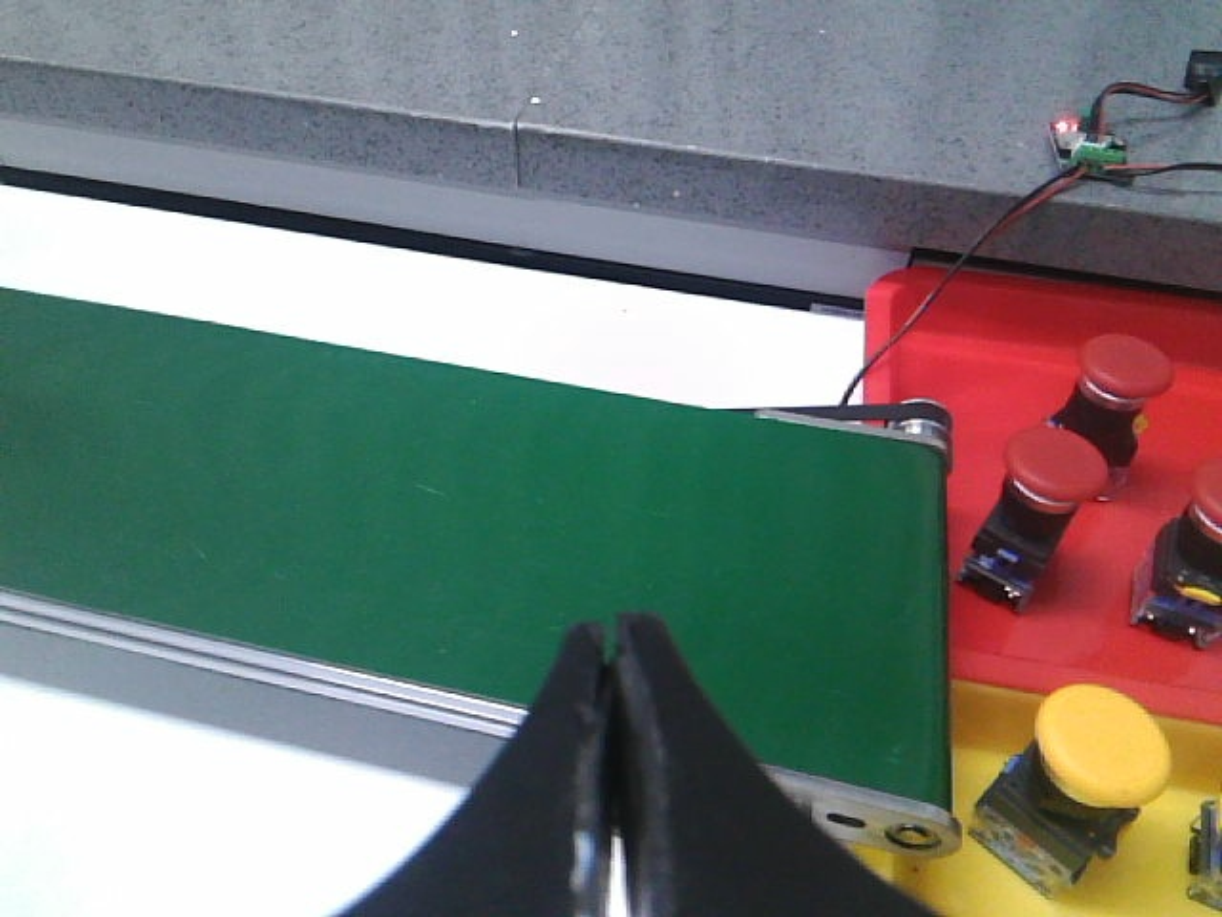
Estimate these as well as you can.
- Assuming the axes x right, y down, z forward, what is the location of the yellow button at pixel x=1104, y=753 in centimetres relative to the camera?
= (14.7, 9.3, 27.9)
